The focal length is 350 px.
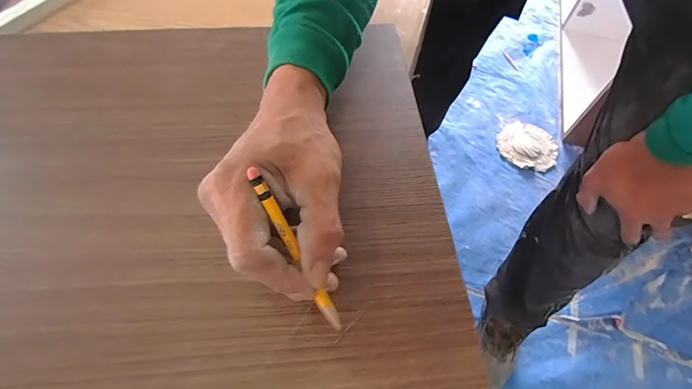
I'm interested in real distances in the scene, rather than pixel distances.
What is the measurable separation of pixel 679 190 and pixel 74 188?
0.621 metres

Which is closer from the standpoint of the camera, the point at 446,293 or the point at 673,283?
the point at 446,293

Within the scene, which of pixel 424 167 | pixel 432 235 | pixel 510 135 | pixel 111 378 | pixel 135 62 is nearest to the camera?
pixel 111 378

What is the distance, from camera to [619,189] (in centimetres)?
44.0

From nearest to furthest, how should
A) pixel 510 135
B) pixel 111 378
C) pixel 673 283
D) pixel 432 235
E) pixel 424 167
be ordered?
pixel 111 378, pixel 432 235, pixel 424 167, pixel 673 283, pixel 510 135

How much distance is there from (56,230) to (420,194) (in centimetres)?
28.8

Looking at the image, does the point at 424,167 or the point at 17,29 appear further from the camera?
the point at 17,29

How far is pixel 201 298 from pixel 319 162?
0.128 metres

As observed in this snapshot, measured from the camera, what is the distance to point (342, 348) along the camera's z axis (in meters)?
0.236

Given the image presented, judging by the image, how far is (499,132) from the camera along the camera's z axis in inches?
47.24

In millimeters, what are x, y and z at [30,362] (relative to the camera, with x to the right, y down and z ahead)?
(-202, 107, 226)

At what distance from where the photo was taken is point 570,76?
4.755 feet

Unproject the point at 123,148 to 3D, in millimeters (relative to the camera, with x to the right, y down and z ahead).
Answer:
(-197, -40, 311)

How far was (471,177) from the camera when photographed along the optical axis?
1.128m

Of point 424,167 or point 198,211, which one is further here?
point 424,167

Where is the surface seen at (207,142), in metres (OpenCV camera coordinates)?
(-0.128, -0.048, 0.326)

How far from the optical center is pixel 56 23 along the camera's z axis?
42.2 cm

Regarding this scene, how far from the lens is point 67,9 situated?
0.442m

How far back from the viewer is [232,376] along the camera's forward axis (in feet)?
0.741

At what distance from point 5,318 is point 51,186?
0.337 feet

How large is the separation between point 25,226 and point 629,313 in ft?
3.896

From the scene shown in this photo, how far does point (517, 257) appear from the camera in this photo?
0.737 meters

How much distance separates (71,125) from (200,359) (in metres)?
0.249
